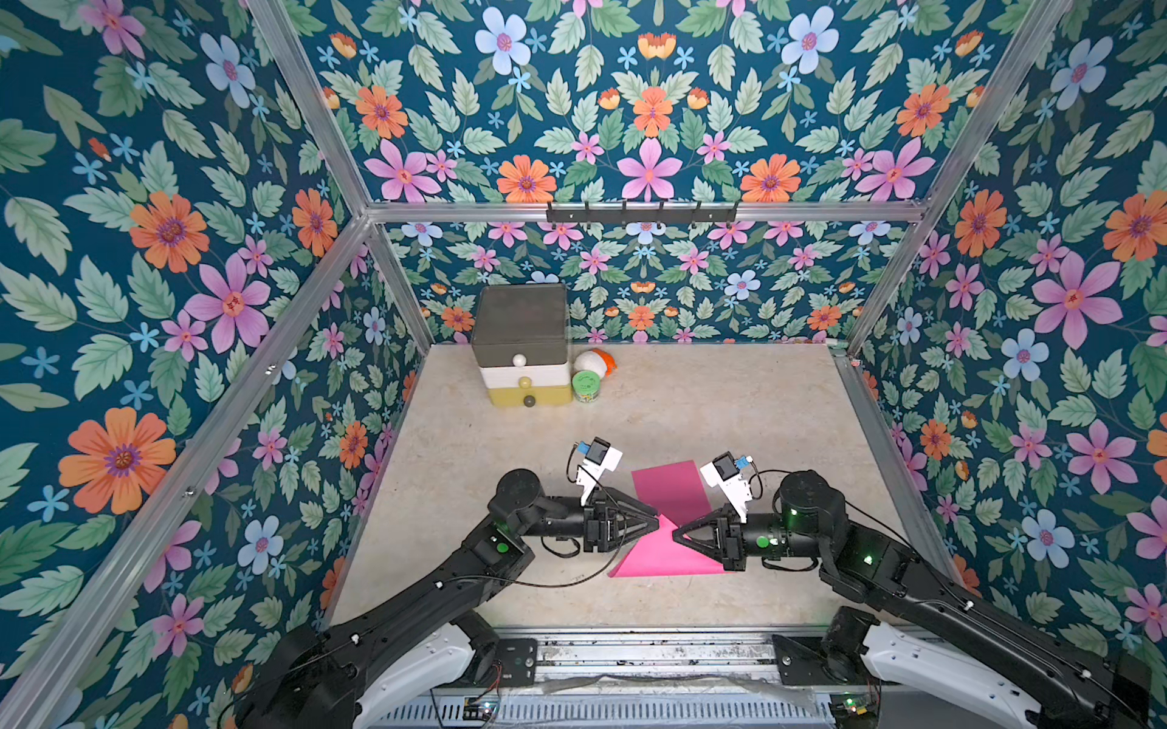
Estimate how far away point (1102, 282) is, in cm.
62.6
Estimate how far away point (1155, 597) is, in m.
0.573
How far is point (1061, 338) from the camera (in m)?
0.686
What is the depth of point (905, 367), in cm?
105.3
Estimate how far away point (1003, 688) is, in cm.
50.9
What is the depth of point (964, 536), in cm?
88.8
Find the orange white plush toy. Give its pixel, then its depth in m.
(591, 359), 1.113 m
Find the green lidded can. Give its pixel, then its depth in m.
(586, 385), 1.070 m
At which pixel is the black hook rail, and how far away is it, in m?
(625, 216), 0.948 m
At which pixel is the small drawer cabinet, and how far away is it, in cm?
(520, 347), 94.5 cm
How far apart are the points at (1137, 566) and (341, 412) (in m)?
1.320
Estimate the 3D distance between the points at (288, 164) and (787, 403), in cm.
113.0
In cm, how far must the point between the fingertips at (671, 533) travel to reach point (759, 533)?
12.5
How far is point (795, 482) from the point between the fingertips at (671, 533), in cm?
19.6
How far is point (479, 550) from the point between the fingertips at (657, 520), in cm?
24.4
